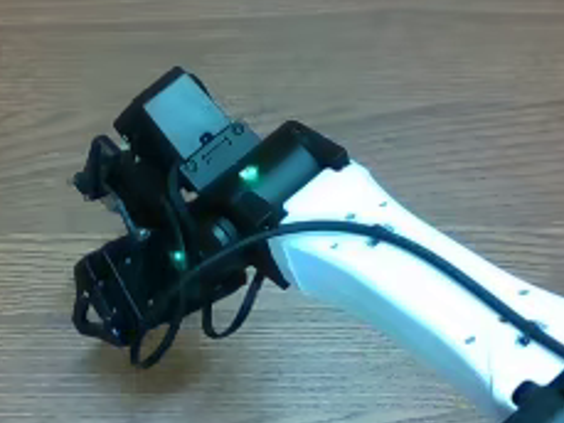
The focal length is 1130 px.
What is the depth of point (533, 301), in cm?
50.3
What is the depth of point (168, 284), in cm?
74.6
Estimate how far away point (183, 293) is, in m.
0.750
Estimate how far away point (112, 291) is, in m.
0.759
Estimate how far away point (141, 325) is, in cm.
74.2
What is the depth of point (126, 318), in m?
0.764
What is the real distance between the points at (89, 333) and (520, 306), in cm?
38.2
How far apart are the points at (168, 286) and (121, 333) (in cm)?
4.6
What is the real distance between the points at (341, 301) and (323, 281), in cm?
1.5
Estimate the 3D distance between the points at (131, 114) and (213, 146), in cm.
5.7
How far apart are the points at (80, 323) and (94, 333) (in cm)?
2.0
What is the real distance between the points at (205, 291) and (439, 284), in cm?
24.9
